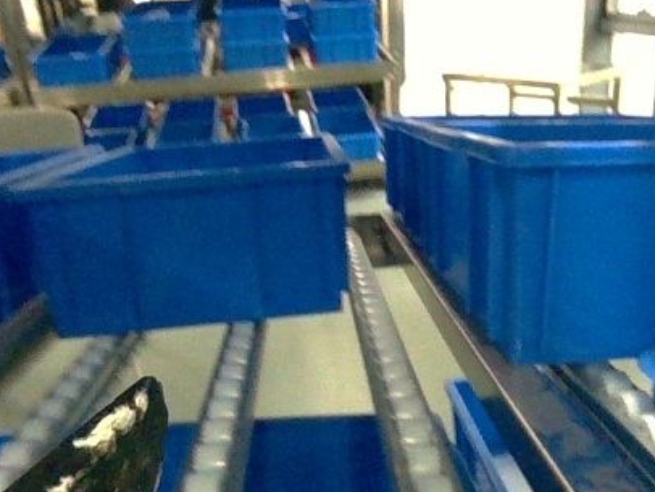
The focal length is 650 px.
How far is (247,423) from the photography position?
1.868 ft

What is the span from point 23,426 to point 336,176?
0.370 metres

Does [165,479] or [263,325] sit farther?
[263,325]

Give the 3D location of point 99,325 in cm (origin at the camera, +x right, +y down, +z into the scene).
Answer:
(-24.7, 8.7, 73.5)

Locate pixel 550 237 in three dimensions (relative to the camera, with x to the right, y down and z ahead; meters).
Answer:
(0.166, -0.006, 0.472)

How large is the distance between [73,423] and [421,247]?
17.70 inches

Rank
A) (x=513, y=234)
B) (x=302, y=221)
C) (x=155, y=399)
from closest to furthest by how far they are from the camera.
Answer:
(x=155, y=399) < (x=513, y=234) < (x=302, y=221)

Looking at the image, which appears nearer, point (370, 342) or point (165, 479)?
point (165, 479)

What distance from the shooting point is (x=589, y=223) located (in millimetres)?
470

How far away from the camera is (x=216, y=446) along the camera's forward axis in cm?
48.8

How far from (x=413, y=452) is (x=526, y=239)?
0.175m

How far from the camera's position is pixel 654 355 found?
486mm

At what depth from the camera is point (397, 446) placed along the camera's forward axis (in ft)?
1.546

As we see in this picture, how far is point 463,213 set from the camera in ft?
1.948

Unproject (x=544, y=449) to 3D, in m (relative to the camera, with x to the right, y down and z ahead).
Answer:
(0.134, 0.126, 0.390)

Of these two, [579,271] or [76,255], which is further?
[76,255]

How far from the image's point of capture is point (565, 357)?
0.500 m

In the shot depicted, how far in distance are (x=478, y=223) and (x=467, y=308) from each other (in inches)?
3.97

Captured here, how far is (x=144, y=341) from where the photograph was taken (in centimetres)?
75.1

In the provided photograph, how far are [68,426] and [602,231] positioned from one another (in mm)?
470

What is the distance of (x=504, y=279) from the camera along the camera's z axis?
0.511 m

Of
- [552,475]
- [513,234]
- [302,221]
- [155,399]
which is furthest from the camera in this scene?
[302,221]

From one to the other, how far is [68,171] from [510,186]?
0.594 metres
